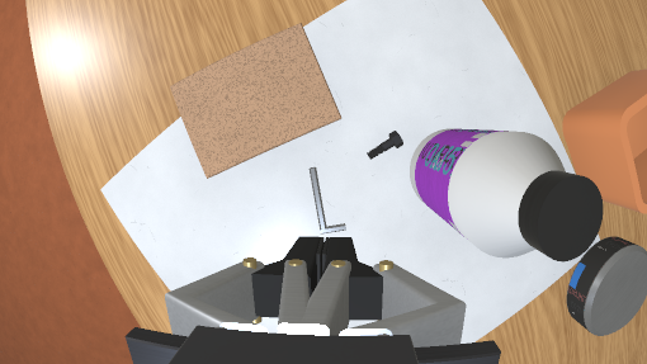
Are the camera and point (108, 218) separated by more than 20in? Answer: no
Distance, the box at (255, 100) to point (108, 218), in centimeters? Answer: Just about 15.4cm.
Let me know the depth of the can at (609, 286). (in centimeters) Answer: 20.0cm from the camera.
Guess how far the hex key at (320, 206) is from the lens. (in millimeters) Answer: Looks like 225mm.
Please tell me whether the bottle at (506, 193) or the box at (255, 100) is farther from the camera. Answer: The box is further.
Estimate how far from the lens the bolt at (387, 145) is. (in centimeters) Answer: 21.4cm from the camera.
